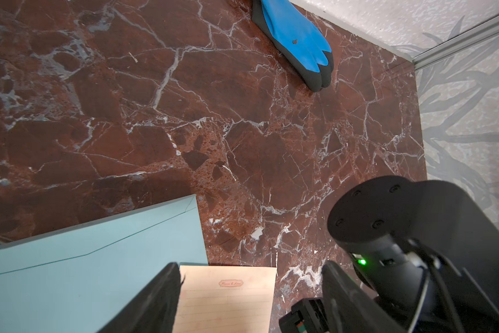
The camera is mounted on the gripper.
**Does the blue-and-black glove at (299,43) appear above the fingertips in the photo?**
Yes.

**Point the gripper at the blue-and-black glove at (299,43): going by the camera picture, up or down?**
up

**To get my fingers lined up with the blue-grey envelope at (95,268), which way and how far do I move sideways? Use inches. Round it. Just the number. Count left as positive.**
6

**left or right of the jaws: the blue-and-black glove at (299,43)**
right

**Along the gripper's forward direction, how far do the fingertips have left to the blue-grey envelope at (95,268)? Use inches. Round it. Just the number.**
2

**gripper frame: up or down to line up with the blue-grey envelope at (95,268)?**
down

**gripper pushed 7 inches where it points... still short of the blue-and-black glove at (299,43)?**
Yes.

